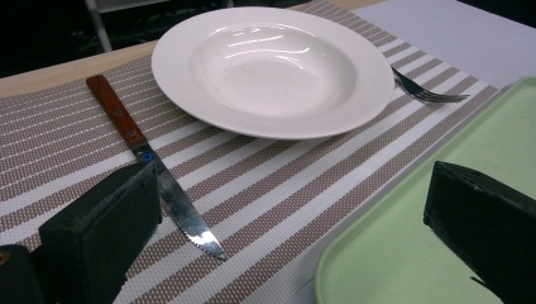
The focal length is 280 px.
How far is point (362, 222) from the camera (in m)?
0.167
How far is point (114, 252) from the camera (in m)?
0.063
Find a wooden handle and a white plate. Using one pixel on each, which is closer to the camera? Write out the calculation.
Wooden handle: at (97, 82), depth ≈ 23.8 cm
White plate: at (268, 71), depth ≈ 27.5 cm
Compare the depths: 23.8 < 27.5
Closer: wooden handle
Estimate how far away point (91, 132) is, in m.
0.212
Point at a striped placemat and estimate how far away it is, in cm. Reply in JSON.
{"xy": [278, 191], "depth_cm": 19.1}
